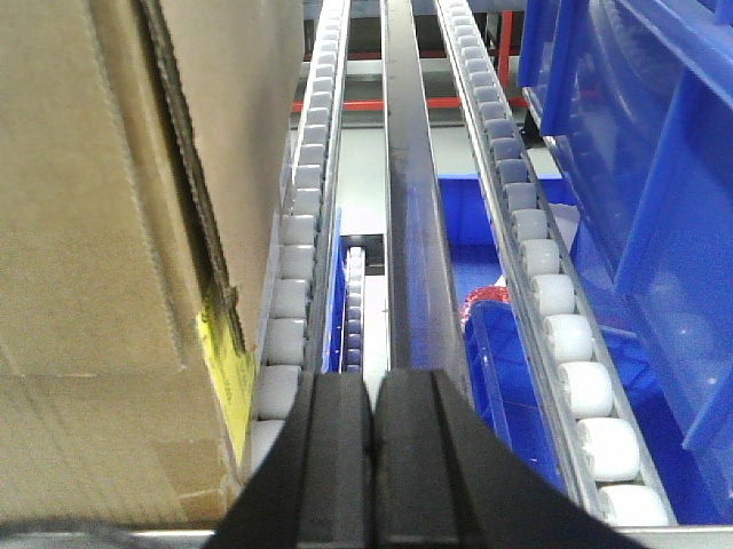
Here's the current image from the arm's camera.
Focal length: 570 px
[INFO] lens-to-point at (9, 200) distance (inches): 5.6
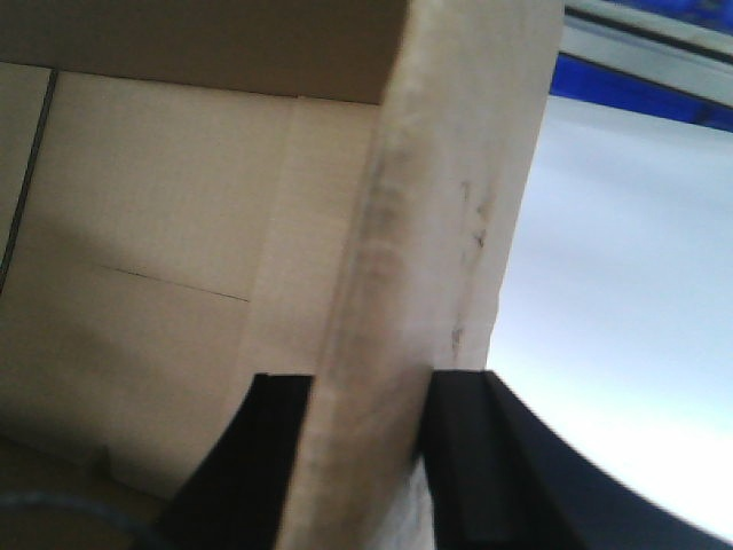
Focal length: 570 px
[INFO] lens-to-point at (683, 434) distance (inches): 17.5
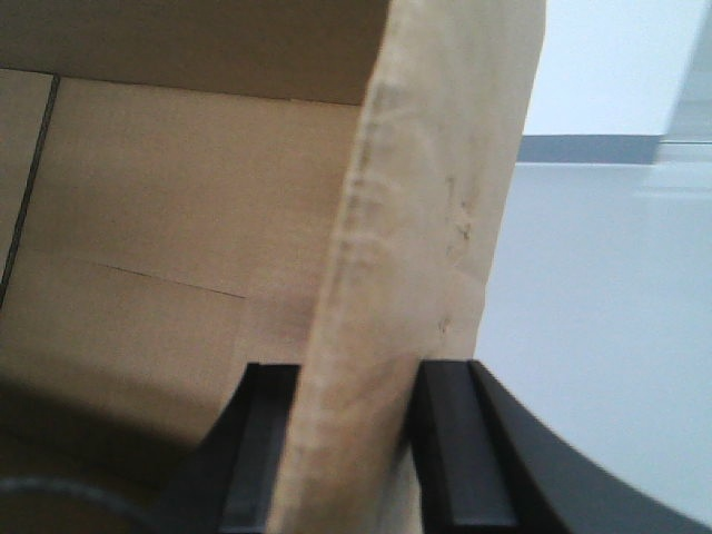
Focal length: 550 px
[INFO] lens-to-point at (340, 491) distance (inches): 3.1
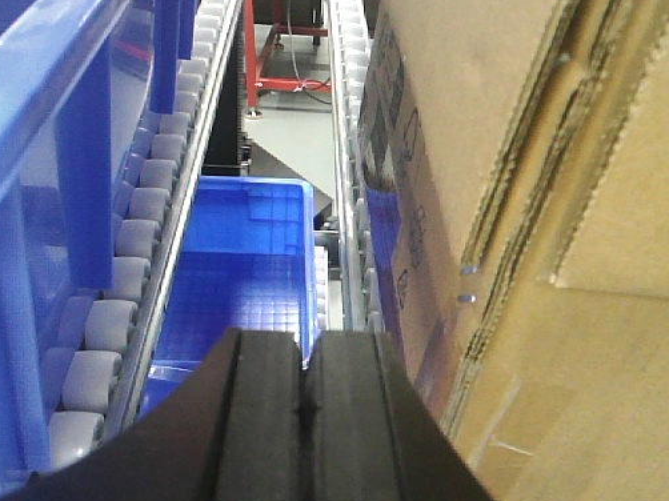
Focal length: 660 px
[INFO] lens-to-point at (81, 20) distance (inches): 7.6
